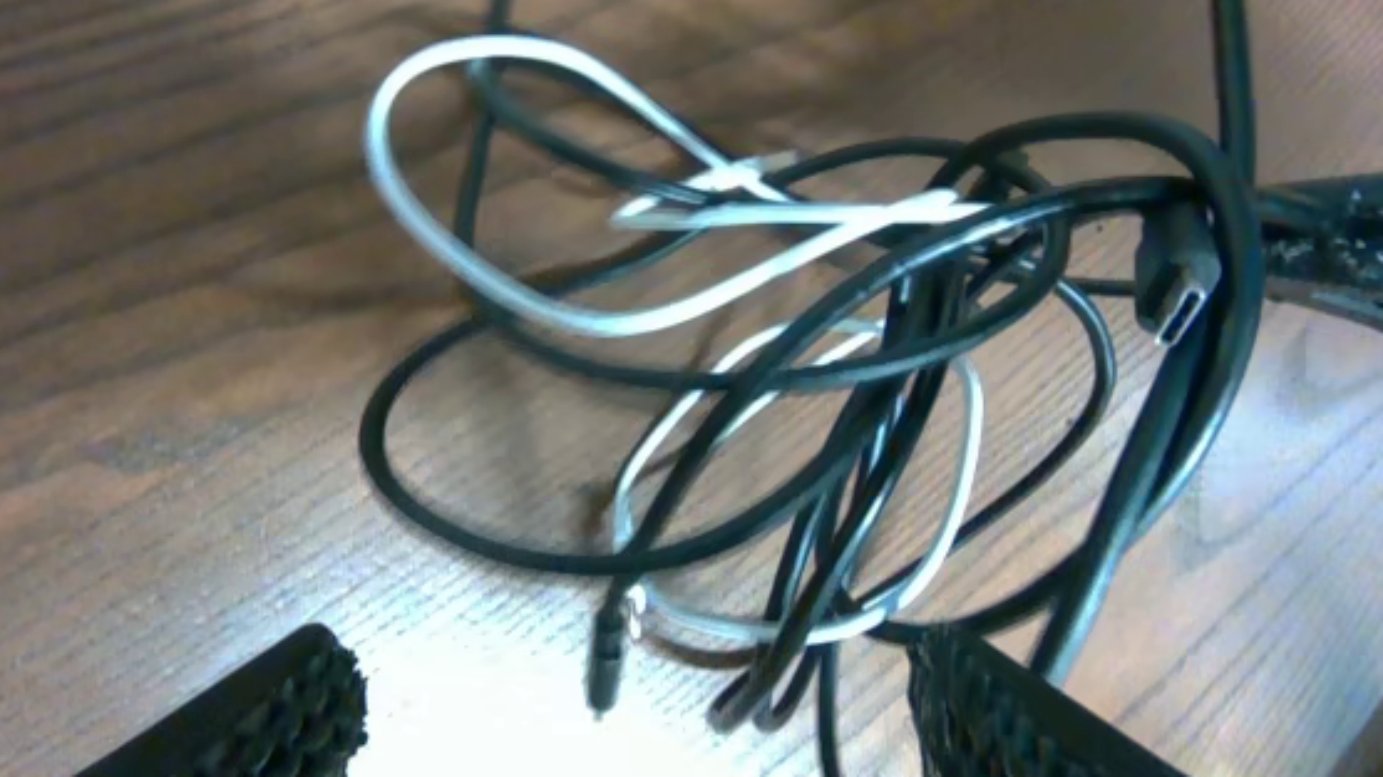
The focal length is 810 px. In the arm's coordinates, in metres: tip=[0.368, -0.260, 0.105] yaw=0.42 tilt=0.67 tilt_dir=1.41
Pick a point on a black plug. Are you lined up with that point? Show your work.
Black plug: pixel (1195, 264)
Spot straight below the gripper: (448, 563)
Gap right in the picture ≈ 0.089 m
Gap up in the picture ≈ 0.057 m
Picture right, in the arm's axes = (cos(yaw), sin(yaw)) = (cos(0.42), sin(0.42)) = (0.913, 0.408)
Picture up, in the arm's axes = (-sin(yaw), cos(yaw)) = (-0.408, 0.913)
Move = gap right × picture right + gap up × picture up = 0.089 × (0.913, 0.408) + 0.057 × (-0.408, 0.913) = (0.058, 0.088) m
Target = tip + move = (0.368, -0.260) + (0.058, 0.088) = (0.426, -0.172) m
Distance to move = √(0.058² + 0.088²) = 0.105 m
Lined up (within 0.02 m)? 0.105 ≥ 0.02, so no
